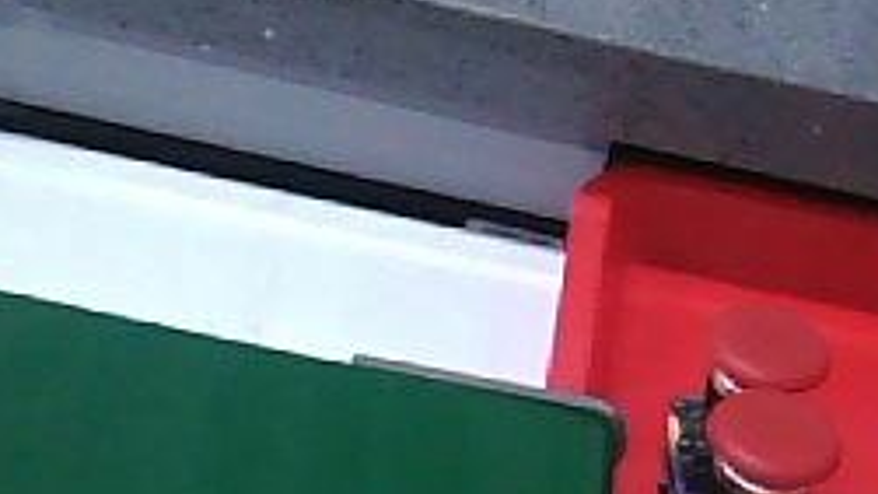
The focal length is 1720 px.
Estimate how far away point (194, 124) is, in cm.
65.0
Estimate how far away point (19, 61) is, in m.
0.64
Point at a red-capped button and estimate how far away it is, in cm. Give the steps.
Location: (764, 341)
Edge pixels: (711, 348), (827, 348)
Span in pixels = 827 − 711 = 116 px
True span ≈ 3.5 cm
Distance from the camera = focal length × true span / span in pixels = 1720 × 3.5 / 116 = 51.9 cm
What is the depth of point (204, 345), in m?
0.47
